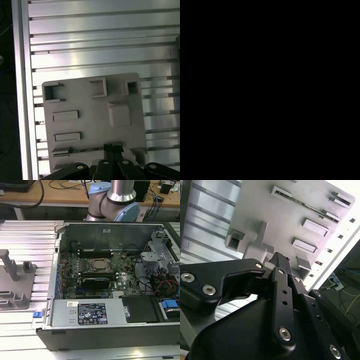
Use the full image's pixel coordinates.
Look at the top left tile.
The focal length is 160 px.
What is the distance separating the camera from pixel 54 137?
0.335 meters

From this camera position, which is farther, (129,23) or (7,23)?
(7,23)

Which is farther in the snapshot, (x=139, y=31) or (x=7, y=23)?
(x=7, y=23)

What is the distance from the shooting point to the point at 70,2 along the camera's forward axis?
36.4 centimetres

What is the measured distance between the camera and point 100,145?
0.340 m

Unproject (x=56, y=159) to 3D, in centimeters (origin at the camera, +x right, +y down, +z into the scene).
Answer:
(-7.3, 15.1, 34.3)

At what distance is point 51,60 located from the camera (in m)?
0.362

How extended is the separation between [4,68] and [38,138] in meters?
1.049

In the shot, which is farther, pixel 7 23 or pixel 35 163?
pixel 7 23

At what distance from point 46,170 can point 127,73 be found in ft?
0.928

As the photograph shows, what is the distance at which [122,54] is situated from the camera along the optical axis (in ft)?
1.157

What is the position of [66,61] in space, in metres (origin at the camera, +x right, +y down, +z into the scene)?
(-0.052, -0.064, 0.360)

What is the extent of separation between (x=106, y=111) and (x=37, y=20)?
0.262 metres

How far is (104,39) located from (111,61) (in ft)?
0.178

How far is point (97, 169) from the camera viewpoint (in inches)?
3.97

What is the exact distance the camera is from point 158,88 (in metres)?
0.345

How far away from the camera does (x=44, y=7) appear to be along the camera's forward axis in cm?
36.8
